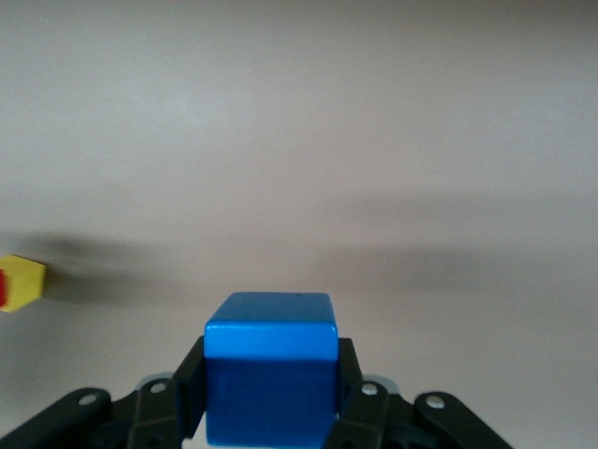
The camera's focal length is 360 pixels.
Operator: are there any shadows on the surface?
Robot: yes, there are some soft dark shadows on it.
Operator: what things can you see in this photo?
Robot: there's a blue block, black gripper fingers, and a yellow piece with a bit of red at the left edge.
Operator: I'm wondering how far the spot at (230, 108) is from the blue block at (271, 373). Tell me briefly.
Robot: Estimated: 35.5 centimetres.
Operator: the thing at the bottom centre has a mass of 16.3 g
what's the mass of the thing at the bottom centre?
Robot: 16.3 g
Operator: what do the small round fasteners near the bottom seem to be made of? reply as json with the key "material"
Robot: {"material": "metal"}
